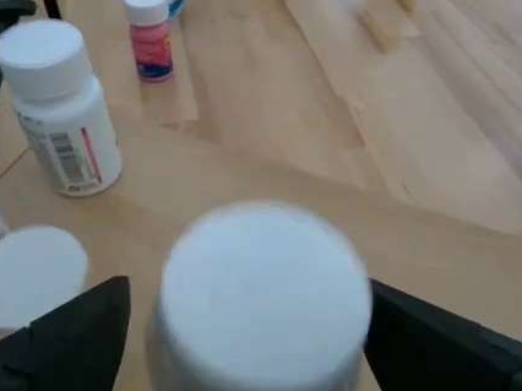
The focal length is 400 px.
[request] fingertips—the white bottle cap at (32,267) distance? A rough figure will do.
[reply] About 0.08 meters
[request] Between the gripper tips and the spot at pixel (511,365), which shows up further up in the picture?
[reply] The gripper tips
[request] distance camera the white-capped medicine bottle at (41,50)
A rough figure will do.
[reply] About 0.19 meters
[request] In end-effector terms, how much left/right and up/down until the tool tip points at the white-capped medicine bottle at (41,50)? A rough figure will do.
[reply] Left by 0.09 meters; up by 0.07 meters
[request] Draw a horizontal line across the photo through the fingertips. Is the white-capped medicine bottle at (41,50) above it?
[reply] Yes
